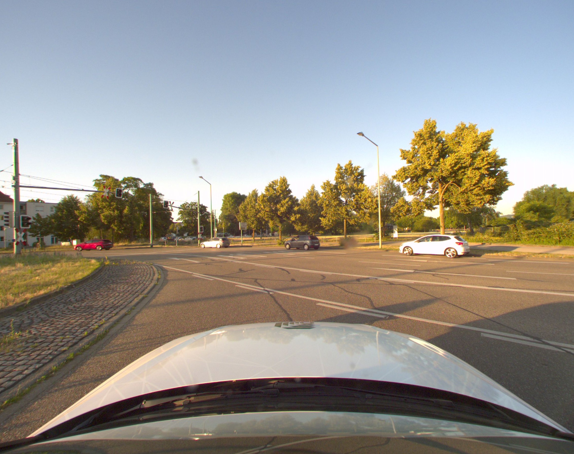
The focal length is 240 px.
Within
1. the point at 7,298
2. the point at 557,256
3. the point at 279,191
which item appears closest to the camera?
the point at 7,298

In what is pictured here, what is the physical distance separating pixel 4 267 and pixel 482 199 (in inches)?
1077

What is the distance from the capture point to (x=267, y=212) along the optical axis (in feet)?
111

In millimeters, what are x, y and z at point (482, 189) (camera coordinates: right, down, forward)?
(13338, -2515, 16247)

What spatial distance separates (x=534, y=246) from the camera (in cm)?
1845

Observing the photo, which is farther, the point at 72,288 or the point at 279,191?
the point at 279,191

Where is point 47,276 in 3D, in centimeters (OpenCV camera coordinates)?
(-816, 165, 836)

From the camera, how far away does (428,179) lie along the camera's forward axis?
1888cm

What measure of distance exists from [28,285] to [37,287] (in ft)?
0.78

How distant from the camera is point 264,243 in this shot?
38.6 metres

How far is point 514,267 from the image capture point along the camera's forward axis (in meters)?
10.2

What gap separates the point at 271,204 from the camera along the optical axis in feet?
107

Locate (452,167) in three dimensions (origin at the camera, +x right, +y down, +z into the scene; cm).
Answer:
(1109, -391, 1601)

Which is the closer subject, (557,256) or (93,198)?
(557,256)

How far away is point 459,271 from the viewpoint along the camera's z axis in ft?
30.4

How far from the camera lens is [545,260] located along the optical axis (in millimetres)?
12628

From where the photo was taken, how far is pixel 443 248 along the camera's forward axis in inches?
579

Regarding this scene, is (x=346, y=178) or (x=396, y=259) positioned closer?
(x=396, y=259)

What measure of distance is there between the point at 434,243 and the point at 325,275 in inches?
397

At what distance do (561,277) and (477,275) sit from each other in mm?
2402

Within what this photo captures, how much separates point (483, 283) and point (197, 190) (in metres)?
37.7

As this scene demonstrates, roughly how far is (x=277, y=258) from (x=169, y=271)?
683cm

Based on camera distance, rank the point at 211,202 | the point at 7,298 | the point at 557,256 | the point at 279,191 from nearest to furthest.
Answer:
the point at 7,298, the point at 557,256, the point at 279,191, the point at 211,202
